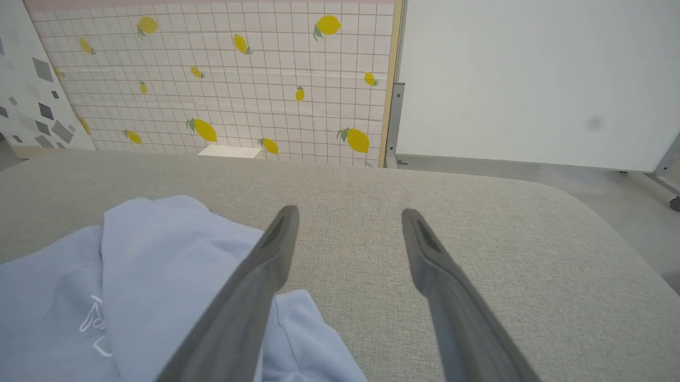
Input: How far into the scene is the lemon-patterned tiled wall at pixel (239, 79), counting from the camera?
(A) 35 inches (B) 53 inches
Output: A
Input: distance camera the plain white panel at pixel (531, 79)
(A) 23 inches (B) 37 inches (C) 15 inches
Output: B
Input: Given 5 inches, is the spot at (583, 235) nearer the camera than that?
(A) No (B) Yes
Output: A
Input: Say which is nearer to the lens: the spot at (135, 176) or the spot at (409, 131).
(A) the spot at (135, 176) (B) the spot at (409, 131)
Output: A
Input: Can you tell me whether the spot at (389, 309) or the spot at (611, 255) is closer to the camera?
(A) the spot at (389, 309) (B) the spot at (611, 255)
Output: A
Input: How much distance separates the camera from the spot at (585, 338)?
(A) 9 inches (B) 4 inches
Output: A
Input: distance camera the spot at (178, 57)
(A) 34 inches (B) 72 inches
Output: A
